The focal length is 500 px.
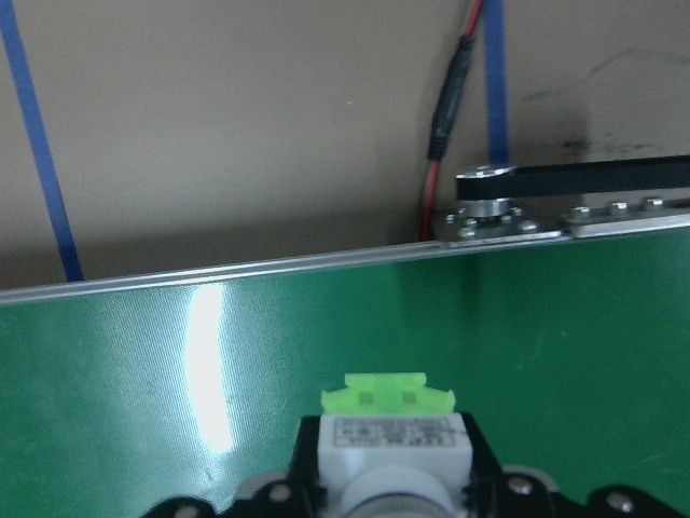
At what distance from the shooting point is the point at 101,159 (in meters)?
0.260

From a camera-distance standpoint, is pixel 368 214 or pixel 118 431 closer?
pixel 118 431

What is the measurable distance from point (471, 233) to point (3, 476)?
0.243 metres

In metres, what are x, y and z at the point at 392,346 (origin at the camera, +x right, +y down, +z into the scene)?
(0.018, 0.037, 0.207)

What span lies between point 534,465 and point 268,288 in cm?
14.0

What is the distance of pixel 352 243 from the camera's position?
0.877 ft

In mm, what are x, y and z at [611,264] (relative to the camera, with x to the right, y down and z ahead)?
(102, 3, 194)

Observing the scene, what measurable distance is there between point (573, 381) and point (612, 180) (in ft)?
0.275

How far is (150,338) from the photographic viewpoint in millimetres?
211

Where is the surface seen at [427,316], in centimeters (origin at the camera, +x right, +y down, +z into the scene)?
(3.2, 2.4, 20.2)

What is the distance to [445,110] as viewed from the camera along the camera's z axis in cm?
24.4

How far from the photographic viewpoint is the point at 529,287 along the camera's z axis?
0.648 feet

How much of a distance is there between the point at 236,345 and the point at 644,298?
16.6cm

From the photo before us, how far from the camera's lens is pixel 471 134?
0.249 meters

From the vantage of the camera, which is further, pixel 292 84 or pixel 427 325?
pixel 292 84

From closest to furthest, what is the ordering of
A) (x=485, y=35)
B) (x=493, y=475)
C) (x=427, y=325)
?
(x=493, y=475) → (x=427, y=325) → (x=485, y=35)

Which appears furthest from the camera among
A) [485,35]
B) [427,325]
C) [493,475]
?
[485,35]

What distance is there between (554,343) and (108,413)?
0.642ft

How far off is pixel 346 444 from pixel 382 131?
0.547 ft

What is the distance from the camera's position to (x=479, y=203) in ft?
0.675

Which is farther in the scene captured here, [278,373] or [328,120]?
[328,120]

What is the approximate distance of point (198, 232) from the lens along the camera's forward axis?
0.269 m

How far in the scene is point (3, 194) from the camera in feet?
0.879
